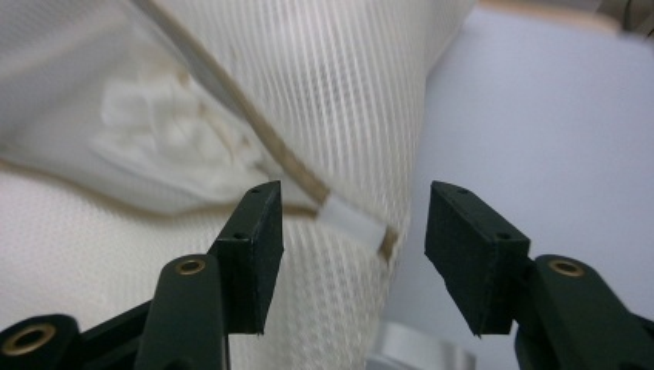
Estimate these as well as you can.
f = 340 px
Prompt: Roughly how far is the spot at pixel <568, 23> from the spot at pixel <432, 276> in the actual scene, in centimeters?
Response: The distance separating the spot at pixel <568, 23> and the spot at pixel <432, 276> is roughly 36.7 centimeters.

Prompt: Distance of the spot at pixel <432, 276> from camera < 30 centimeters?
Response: yes

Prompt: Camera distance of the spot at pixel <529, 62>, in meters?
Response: In this image, the depth of the spot at pixel <529, 62> is roughly 0.280 meters.

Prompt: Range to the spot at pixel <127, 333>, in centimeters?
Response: The spot at pixel <127, 333> has a depth from the camera of 6.1 centimeters.

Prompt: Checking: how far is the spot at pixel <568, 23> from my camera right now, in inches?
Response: The range from the camera to the spot at pixel <568, 23> is 14.2 inches.

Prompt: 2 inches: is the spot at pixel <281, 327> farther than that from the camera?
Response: yes

